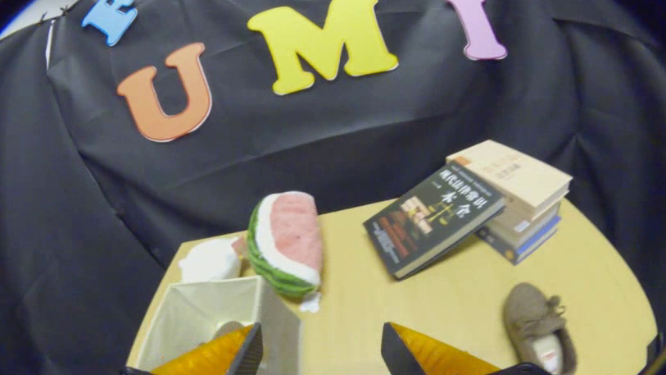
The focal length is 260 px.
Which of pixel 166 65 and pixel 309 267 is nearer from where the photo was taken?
pixel 309 267

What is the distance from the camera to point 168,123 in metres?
0.694

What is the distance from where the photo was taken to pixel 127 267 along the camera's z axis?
75.8cm

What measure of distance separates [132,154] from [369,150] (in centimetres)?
80.2

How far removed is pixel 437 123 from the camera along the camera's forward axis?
73.7cm

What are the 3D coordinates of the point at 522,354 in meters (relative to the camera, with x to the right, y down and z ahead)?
(0.283, 0.267, 0.225)

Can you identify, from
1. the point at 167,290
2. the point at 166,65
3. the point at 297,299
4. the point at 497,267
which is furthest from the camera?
the point at 166,65

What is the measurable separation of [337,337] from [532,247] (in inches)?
16.76

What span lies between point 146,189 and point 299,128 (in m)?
0.599

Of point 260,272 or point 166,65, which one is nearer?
point 260,272

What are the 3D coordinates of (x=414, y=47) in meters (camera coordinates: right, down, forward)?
(0.231, -0.469, 0.630)

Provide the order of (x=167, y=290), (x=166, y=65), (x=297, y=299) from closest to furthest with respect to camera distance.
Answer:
(x=167, y=290)
(x=297, y=299)
(x=166, y=65)

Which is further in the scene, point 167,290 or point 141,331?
point 141,331

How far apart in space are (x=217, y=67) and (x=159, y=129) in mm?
293

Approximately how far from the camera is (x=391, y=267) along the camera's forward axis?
469 mm

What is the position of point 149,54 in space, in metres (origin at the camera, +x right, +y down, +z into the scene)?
(-0.581, -0.517, 0.580)

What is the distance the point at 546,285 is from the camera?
1.072 ft

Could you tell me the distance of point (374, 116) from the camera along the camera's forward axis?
28.60 inches

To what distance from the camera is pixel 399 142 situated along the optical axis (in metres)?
0.762

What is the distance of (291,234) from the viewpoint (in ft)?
1.617

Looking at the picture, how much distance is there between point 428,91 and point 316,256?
1.987ft

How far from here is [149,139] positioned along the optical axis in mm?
707

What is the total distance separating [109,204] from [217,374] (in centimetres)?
106.1
